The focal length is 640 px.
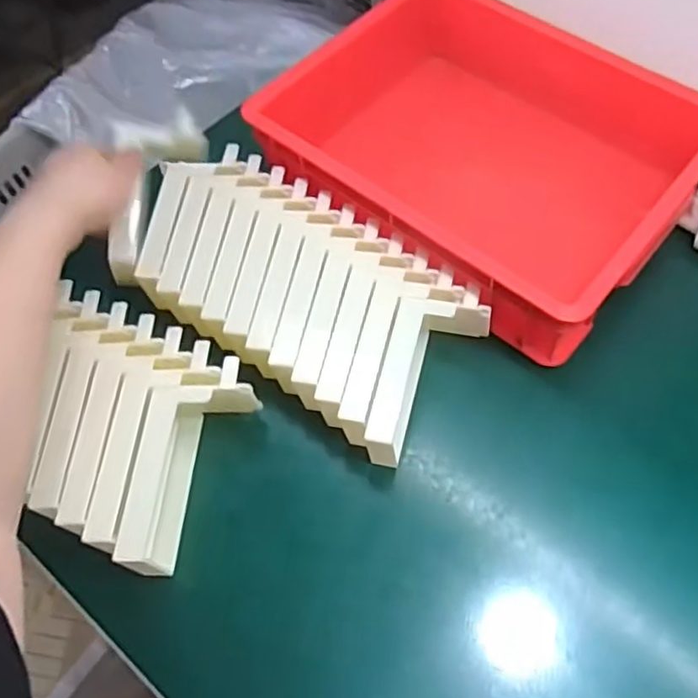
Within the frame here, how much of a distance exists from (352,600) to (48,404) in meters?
0.252

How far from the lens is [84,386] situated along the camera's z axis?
481 millimetres

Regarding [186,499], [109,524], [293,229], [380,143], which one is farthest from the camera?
[380,143]

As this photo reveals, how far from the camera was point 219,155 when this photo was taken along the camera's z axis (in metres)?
0.586

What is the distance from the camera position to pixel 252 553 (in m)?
0.467

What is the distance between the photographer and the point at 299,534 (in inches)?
18.52

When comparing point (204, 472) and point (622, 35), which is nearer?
point (204, 472)

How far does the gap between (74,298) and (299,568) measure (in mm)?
268

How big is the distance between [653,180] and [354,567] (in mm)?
415

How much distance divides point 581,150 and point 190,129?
0.351m

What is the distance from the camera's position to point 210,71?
3.208ft

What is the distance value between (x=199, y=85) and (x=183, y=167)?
1.519 ft

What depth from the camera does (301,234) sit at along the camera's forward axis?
53.1 centimetres

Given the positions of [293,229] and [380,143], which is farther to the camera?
[380,143]

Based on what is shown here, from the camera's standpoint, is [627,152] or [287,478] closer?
[287,478]

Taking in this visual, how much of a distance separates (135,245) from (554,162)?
37.6 cm

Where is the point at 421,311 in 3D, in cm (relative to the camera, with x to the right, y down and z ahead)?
(5.6, -2.8, 48.3)

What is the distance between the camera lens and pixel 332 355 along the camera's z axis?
0.475m

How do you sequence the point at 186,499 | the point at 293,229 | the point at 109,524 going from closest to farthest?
1. the point at 109,524
2. the point at 186,499
3. the point at 293,229

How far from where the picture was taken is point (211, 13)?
0.982 metres

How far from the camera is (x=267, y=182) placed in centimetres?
56.1

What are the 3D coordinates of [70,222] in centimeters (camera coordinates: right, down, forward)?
(-17.9, -8.2, 44.4)

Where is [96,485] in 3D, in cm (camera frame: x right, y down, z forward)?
(-16.4, 9.0, 44.6)
